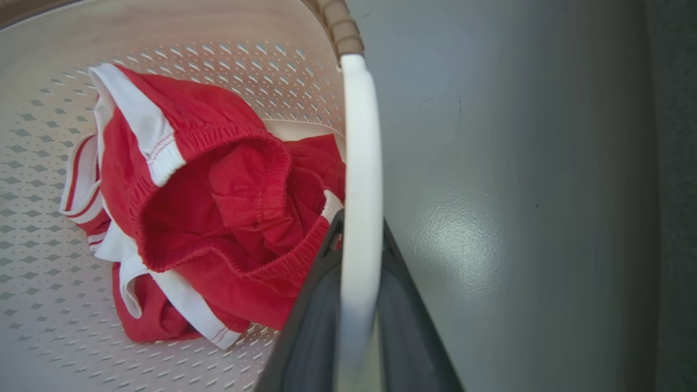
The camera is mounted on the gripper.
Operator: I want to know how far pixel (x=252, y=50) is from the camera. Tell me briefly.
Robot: 16.5 centimetres.
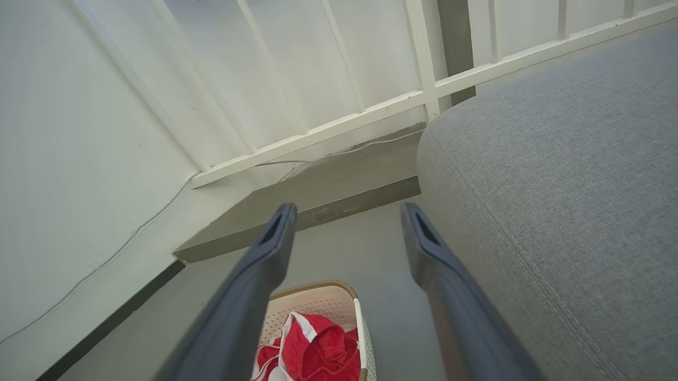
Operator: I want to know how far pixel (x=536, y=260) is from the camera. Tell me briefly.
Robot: 21.1 centimetres.
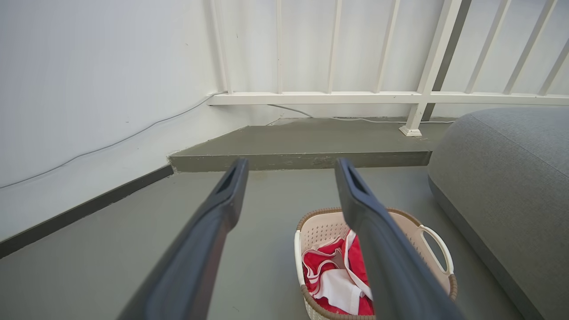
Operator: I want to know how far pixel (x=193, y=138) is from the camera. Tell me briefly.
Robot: 85.2 centimetres.
